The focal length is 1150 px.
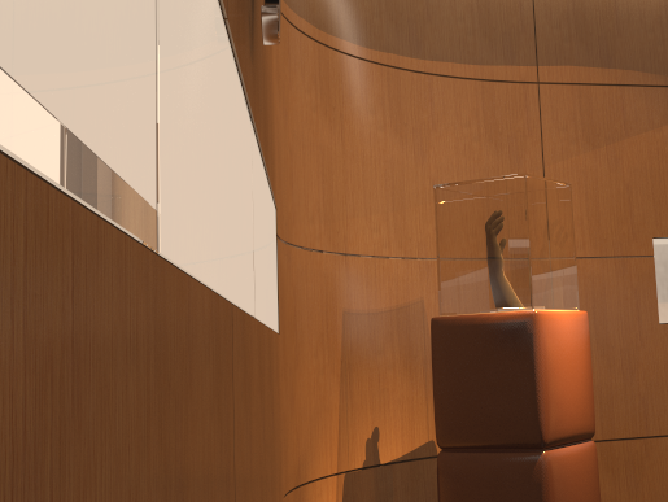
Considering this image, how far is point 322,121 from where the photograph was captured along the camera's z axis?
4510 millimetres

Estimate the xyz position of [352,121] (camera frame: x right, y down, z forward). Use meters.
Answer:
(0.07, -0.53, 4.72)

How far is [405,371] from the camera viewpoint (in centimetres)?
484

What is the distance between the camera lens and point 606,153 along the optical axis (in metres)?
5.35

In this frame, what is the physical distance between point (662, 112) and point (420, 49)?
4.20 feet

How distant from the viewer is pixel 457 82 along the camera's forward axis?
517 cm

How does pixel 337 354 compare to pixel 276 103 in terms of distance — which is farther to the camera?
pixel 337 354

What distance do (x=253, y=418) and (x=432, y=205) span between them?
3015 mm

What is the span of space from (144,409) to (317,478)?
11.6 feet

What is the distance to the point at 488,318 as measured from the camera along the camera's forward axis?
419 centimetres

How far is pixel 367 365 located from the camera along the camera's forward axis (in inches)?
184

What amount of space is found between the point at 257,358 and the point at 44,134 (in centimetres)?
178

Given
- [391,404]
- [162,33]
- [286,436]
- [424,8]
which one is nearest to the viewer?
[162,33]

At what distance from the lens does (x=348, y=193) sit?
4.65 metres

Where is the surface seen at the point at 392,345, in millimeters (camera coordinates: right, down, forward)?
(243, 390, 4798)

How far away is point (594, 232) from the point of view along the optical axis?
5303mm

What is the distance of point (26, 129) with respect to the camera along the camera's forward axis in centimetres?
50

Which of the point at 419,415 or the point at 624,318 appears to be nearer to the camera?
the point at 419,415

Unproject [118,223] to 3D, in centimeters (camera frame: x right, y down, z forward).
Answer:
(-13, -2, 73)

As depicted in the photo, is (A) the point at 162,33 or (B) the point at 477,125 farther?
(B) the point at 477,125

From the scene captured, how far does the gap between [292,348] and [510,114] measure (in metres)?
1.81

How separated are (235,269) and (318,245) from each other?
261cm

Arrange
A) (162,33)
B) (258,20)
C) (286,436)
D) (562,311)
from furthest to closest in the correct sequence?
(562,311), (286,436), (258,20), (162,33)
